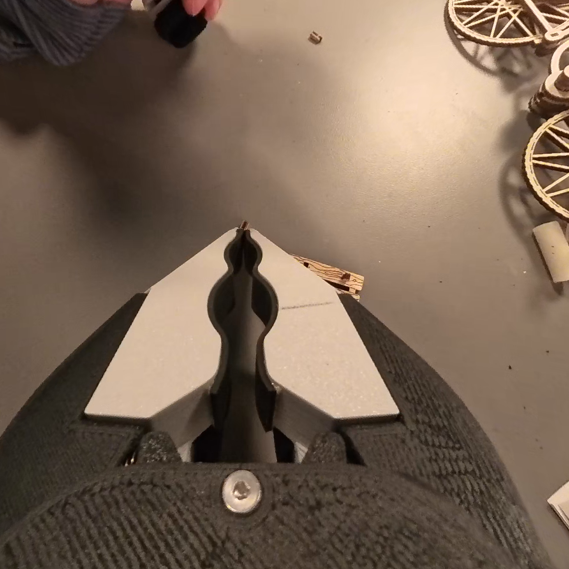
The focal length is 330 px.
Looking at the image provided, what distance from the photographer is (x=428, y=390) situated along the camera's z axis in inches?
2.96

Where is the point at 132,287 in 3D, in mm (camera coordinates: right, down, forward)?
(-68, 1, 140)

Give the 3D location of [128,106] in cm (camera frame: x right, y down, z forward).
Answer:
(-8.3, -9.4, 15.8)

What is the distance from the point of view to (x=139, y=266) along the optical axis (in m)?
0.142

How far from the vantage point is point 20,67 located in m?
0.152

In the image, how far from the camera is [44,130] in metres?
0.148

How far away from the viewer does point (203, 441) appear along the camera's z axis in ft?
0.433

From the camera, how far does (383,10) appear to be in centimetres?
19.7

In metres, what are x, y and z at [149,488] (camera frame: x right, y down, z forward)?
(-0.021, 0.031, 0.051)

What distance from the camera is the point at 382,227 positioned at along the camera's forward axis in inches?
6.49

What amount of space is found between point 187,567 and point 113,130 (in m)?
0.176

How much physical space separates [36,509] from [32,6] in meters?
0.187

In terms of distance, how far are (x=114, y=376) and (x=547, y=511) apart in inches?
6.69

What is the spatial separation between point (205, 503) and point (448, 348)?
0.134 meters

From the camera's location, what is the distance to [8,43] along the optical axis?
0.138 metres

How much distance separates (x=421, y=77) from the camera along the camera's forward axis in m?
0.189
